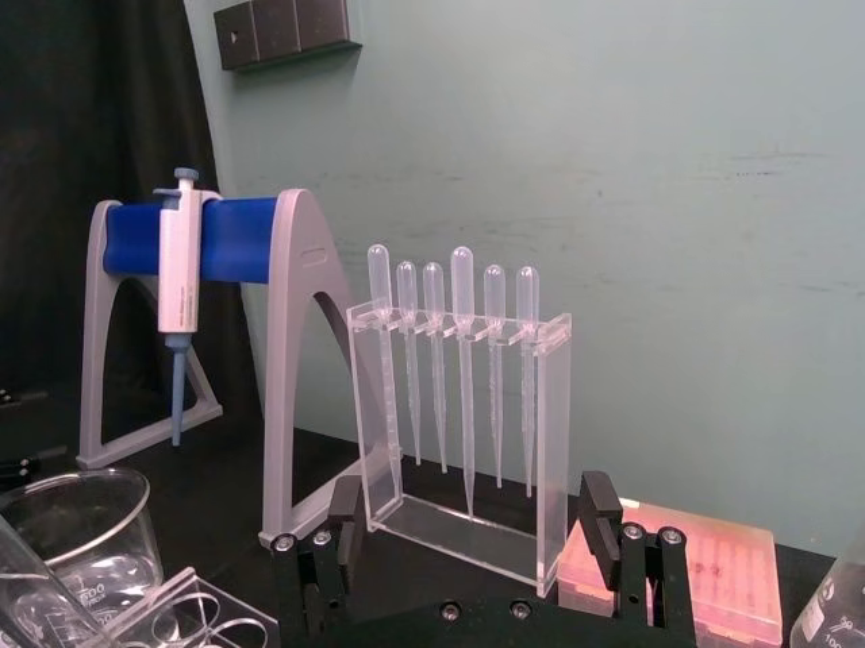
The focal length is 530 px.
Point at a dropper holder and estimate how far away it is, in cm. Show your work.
Position in the image: (518, 554)
Edges: (360, 446), (568, 451)
Size in pixels = sqrt((568 - 360)^2 + (451 - 446)^2) = 208 px
Real size ≈ 15.9 cm
Depth = focal length * real size / size in pixels = 530 * 15.9 / 208 = 40.5 cm
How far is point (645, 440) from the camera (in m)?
0.718
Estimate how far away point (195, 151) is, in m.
0.928
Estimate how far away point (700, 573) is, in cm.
30.0
